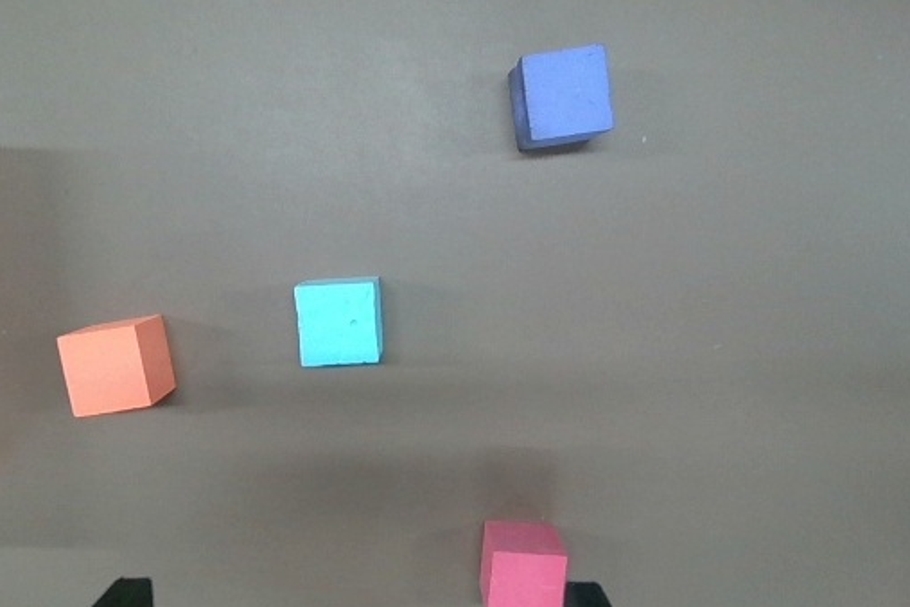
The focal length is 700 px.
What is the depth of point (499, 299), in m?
0.566
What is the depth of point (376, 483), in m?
0.591
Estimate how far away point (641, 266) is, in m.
0.562
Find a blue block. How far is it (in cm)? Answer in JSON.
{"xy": [338, 309], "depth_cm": 50.5}
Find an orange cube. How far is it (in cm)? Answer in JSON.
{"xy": [115, 363], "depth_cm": 51.2}
